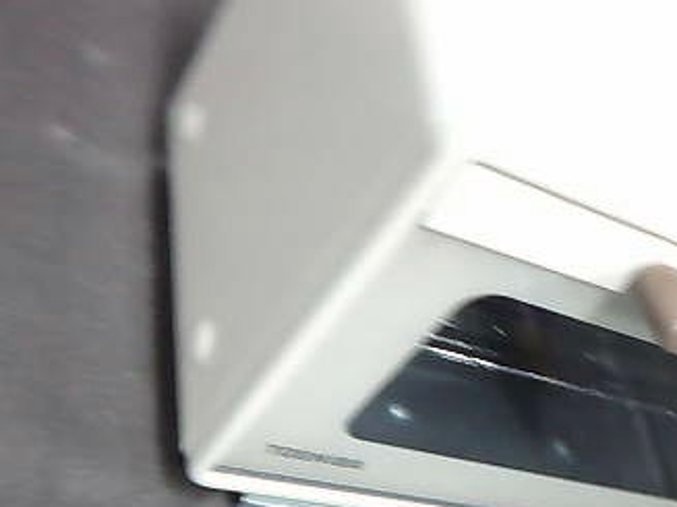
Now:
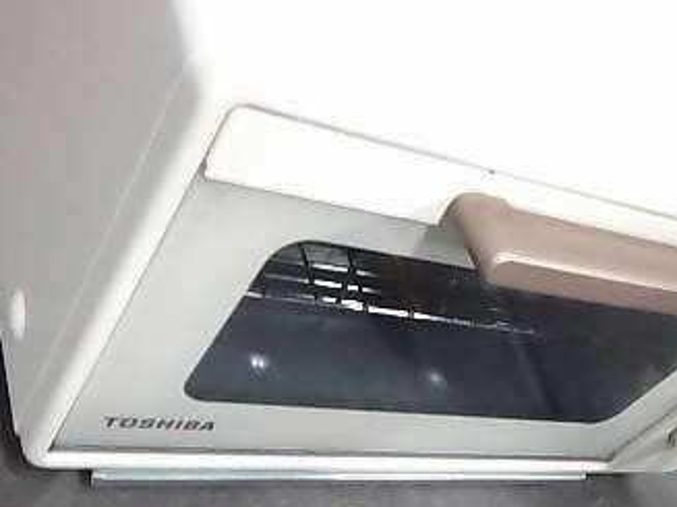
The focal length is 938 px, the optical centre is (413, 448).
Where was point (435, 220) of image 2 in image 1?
[621, 287]
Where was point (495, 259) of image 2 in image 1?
[676, 326]
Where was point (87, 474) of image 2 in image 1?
[236, 498]
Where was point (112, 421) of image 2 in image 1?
[273, 448]
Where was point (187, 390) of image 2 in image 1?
[345, 427]
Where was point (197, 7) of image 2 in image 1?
[436, 74]
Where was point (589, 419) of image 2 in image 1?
out of view
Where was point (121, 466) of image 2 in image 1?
[268, 494]
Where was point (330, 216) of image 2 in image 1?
[523, 274]
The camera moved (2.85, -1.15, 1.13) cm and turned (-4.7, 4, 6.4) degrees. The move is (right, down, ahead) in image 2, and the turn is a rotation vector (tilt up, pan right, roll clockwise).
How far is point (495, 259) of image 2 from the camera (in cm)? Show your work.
In image 1: (676, 326)
Lens distortion: small
Without the rotation = (676, 326) rotated by (4.7, -4, -6.4) degrees = (591, 224)
Disparity in x = 591 - 495 = 96 px
Pixels from centre = 591 - 413 = 178 px
Depth = (focal length * move right - pixels from centre * move ahead) / disparity = (938 * 2.85 - 178 * 1.13) / 96 = (2673.3 - 201.14) / 96 = 2472.16 / 96 = 25.8 cm
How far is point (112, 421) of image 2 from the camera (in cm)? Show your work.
In image 1: (273, 448)
Lens distortion: small
Without the rotation = (273, 448) rotated by (4.7, -4, -6.4) degrees = (201, 390)
Disparity in x = 201 - 112 = 89 px
Pixels from centre = 201 - 413 = -212 px
Depth = (focal length * move right - pixels from centre * move ahead) / disparity = (938 * 2.85 - (-212) * 1.13) / 89 = (2673.3 - (-239.56)) / 89 = 2912.86 / 89 = 32.7 cm
